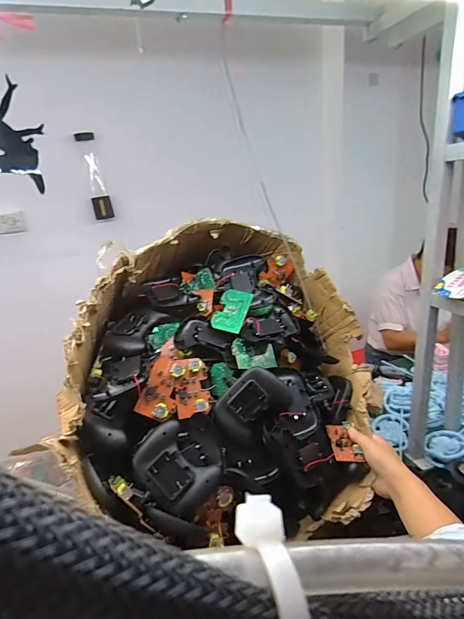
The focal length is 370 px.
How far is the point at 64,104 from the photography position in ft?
5.383

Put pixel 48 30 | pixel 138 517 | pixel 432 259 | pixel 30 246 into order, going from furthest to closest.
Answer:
pixel 30 246 → pixel 48 30 → pixel 432 259 → pixel 138 517

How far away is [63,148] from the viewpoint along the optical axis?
1.718 metres

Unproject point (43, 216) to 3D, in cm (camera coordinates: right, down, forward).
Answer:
(-93.7, -46.5, 182.4)

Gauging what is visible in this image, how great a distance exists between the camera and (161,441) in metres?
0.534

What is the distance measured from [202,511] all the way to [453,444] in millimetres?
736

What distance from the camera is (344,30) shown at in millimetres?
1714

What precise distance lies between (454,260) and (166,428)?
740 millimetres

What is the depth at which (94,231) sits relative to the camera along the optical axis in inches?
71.82

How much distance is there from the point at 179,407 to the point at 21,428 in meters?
1.855

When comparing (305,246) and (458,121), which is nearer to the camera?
(458,121)

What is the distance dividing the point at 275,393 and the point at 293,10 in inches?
43.08

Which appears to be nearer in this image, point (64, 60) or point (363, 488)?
point (363, 488)

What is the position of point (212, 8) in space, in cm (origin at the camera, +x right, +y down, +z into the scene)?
(-3.8, -58.9, 71.6)

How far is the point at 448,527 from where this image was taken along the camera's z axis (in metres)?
0.404

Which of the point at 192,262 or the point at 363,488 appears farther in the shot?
the point at 192,262

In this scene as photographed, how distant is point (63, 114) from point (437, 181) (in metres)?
1.632

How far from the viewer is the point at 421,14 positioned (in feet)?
2.503

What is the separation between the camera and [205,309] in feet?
2.254

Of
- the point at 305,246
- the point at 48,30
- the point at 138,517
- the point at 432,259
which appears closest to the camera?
the point at 138,517

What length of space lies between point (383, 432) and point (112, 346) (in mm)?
810

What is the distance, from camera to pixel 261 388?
594mm

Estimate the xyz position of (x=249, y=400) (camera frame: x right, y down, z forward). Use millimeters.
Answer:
(28, 148, 596)
